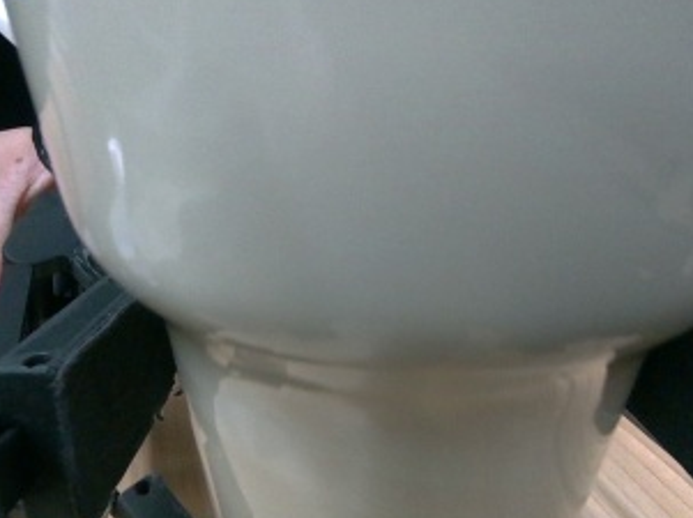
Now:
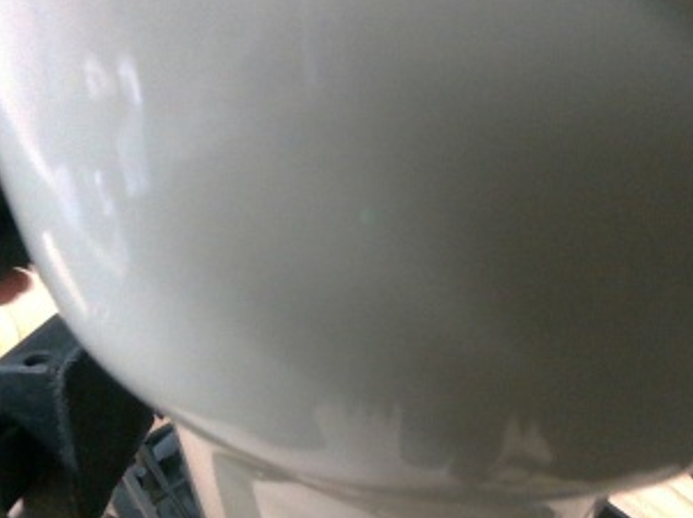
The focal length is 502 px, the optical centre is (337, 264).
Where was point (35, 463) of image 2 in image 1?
on the gripper
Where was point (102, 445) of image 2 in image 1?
on the gripper
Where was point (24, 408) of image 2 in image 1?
on the gripper
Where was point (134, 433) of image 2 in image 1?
on the gripper
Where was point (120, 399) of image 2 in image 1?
on the gripper
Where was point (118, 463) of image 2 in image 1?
on the gripper
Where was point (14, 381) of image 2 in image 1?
on the gripper
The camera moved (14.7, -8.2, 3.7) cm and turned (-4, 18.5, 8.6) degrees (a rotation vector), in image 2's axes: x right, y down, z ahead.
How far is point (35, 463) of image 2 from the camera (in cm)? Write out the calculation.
Match in image 1: it moves with the camera, so can't triangulate
Depth by eye ≈ 6.8 cm
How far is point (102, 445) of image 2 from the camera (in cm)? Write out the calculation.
Match in image 1: it moves with the camera, so can't triangulate
Depth by eye ≈ 7.2 cm
